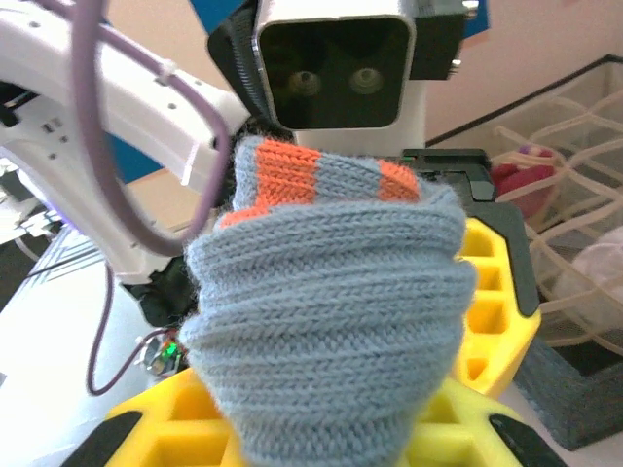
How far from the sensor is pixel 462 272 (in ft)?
0.194

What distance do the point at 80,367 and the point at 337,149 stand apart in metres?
0.609

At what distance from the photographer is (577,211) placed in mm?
379

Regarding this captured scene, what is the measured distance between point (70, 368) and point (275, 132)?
572mm

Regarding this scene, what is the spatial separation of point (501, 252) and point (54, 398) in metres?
0.656

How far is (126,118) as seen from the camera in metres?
0.254

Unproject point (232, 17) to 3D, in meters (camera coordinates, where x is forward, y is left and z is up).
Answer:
(0.180, 0.037, 0.103)

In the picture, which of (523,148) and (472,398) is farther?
(523,148)

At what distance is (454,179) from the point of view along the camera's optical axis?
14.5 centimetres

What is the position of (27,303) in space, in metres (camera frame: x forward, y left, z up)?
(0.811, 0.604, -0.149)

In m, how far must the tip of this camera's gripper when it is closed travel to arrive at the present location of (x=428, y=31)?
0.093

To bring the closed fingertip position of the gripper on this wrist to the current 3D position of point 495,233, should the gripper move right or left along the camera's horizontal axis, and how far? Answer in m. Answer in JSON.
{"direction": "right", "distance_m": 0.060}

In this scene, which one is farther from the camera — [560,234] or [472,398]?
[560,234]

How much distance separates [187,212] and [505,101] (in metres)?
0.631

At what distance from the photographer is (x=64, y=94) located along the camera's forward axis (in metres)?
0.254

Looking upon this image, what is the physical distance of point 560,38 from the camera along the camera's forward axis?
61.3 cm

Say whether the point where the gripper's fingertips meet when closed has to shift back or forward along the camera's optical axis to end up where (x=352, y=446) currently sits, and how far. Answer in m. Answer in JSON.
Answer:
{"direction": "back", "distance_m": 0.045}

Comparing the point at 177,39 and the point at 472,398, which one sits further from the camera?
the point at 177,39

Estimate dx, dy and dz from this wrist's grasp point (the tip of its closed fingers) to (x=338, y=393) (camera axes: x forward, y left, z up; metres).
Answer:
(-0.047, -0.002, 0.014)

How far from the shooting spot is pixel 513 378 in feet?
1.088

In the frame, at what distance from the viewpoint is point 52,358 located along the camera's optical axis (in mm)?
628

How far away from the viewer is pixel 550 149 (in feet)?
1.341

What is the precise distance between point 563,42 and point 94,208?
72.6cm

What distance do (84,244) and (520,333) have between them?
1.021 m

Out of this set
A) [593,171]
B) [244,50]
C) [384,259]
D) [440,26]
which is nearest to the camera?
[384,259]

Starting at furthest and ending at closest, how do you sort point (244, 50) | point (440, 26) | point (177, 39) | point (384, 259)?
1. point (177, 39)
2. point (244, 50)
3. point (440, 26)
4. point (384, 259)

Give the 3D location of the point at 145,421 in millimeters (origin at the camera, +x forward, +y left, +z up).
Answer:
(61, 26, -30)
